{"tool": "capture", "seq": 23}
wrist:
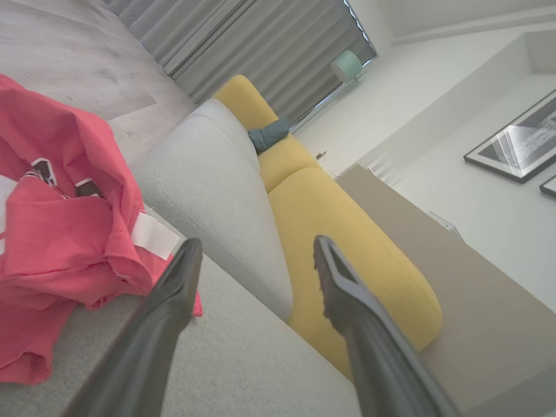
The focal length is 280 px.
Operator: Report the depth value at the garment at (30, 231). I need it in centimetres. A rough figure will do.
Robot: ~15 cm
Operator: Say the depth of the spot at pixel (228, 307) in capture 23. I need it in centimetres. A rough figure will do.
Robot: ~42 cm
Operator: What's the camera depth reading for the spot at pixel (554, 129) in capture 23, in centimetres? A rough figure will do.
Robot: ~149 cm
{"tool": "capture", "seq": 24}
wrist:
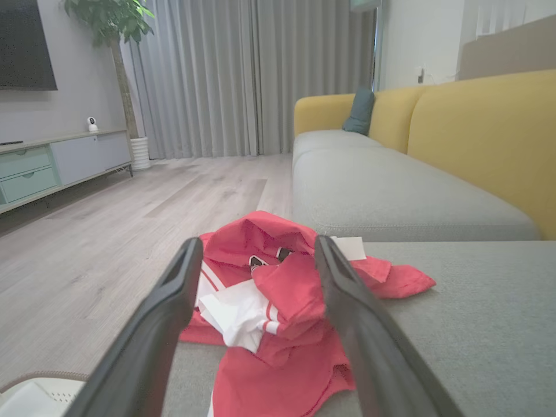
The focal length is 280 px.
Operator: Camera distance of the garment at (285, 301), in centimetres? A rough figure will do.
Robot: ~24 cm
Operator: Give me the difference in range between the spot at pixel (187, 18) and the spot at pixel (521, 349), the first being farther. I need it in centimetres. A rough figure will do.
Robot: ~320 cm
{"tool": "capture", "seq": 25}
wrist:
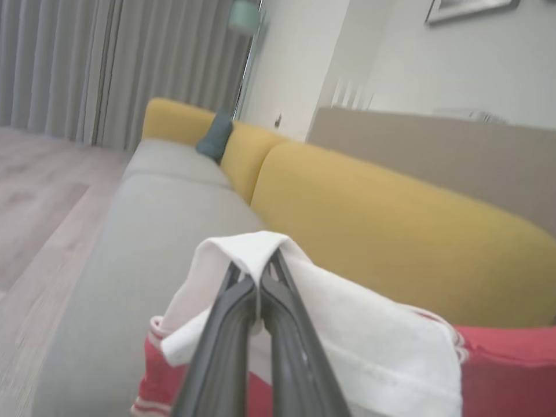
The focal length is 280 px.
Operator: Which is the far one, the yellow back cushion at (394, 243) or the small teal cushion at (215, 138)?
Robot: the small teal cushion
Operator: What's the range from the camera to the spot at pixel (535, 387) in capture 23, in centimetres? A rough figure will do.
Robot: ~71 cm
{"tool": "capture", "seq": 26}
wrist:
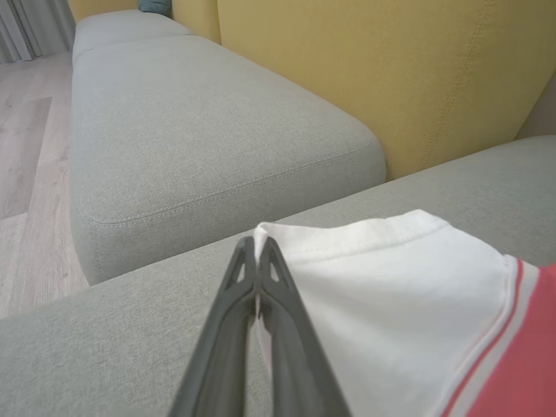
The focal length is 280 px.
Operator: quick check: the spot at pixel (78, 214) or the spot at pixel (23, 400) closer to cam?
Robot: the spot at pixel (23, 400)
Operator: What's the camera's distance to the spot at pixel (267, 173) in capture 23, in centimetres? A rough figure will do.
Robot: ~197 cm
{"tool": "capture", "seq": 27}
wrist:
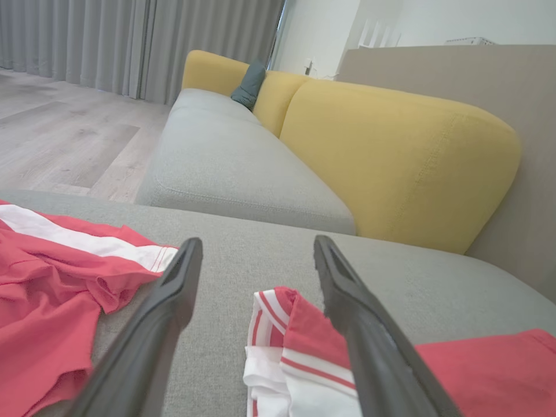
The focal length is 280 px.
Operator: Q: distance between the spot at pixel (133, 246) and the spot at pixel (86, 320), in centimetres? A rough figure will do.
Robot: ~10 cm
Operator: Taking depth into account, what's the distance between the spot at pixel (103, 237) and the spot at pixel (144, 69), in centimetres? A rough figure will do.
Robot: ~365 cm
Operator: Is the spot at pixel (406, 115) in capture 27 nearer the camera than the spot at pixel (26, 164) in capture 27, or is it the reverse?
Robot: the spot at pixel (406, 115) in capture 27
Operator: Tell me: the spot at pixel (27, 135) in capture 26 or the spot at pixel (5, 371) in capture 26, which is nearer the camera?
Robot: the spot at pixel (5, 371) in capture 26
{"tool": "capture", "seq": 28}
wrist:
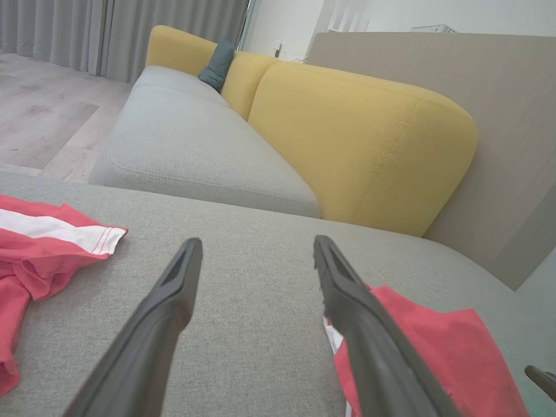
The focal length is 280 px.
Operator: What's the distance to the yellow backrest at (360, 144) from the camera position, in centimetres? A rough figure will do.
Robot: ~75 cm
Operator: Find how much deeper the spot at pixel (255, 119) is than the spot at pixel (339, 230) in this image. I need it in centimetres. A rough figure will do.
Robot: ~98 cm
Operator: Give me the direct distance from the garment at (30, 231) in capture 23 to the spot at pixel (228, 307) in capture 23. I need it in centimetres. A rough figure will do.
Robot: ~32 cm
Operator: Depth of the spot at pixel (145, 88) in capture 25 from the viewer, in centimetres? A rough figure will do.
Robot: ~303 cm
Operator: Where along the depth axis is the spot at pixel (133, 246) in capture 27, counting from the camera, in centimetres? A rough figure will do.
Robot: ~30 cm
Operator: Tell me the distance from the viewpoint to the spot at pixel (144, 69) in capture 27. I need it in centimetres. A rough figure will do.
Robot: ~324 cm
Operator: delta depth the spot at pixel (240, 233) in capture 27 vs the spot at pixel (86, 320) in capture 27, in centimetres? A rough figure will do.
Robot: ~22 cm
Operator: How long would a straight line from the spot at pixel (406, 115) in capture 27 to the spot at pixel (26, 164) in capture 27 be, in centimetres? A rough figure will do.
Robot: ~150 cm
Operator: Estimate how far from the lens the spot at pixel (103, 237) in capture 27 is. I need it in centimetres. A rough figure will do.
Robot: ~30 cm
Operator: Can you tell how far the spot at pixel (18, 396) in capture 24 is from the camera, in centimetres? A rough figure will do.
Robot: ~48 cm
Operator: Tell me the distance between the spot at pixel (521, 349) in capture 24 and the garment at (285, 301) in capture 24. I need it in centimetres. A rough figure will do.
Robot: ~24 cm
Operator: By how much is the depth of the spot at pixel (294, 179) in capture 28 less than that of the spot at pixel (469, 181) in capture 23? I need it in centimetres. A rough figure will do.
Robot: 81 cm
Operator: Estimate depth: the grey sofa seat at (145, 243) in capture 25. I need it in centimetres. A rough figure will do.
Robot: ~66 cm
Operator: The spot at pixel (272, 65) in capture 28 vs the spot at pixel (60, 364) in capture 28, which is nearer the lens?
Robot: the spot at pixel (60, 364) in capture 28
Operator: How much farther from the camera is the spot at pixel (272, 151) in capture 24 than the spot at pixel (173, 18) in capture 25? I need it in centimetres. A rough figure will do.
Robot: 101 cm
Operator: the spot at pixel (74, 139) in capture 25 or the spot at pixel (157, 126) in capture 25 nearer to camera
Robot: the spot at pixel (157, 126) in capture 25
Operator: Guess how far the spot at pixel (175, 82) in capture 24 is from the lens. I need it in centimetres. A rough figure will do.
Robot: ~372 cm
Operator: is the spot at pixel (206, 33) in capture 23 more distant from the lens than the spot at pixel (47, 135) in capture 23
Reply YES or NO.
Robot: YES
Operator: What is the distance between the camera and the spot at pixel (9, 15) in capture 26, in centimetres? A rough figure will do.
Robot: ~222 cm
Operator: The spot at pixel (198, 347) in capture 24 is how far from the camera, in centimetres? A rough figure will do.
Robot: ~30 cm
